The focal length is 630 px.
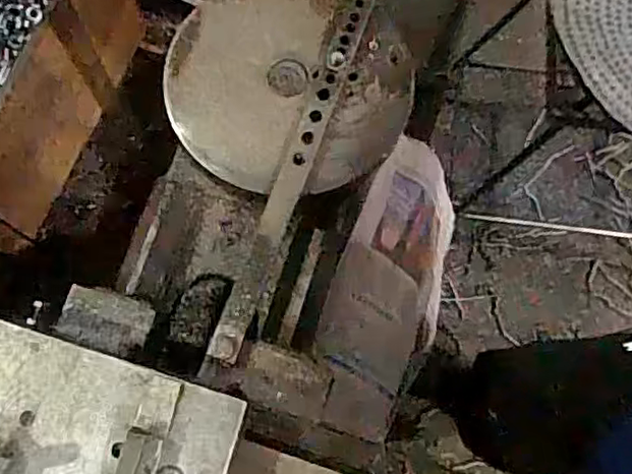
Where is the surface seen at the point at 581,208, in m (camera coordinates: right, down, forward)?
(0.565, -0.064, 1.422)

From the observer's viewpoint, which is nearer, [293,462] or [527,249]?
[293,462]

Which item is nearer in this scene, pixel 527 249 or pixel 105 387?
pixel 105 387

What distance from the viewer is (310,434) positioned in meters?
0.425

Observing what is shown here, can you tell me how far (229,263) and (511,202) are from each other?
1046 mm

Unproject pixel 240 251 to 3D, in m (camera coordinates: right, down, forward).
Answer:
(-0.060, 0.012, 0.495)

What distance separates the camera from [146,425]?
36.3 cm

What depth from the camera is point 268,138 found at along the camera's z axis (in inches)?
18.50

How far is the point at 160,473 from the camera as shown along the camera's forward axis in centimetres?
35.9

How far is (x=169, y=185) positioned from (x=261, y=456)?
0.211 m

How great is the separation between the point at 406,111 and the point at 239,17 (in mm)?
150

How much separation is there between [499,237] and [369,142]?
922 mm

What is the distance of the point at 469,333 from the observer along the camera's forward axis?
131.5cm

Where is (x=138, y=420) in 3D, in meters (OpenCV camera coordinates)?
(-0.103, 0.107, 0.364)

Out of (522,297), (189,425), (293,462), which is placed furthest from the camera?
(522,297)

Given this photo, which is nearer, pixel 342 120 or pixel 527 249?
pixel 342 120

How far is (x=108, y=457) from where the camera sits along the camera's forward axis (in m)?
0.360

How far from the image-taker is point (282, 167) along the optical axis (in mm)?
460

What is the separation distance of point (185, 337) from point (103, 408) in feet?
0.697

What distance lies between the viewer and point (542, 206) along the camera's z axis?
56.10 inches

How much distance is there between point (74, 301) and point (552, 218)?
3.999 feet

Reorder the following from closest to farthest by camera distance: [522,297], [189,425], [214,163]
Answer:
[189,425] → [214,163] → [522,297]

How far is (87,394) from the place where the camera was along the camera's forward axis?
0.366 m
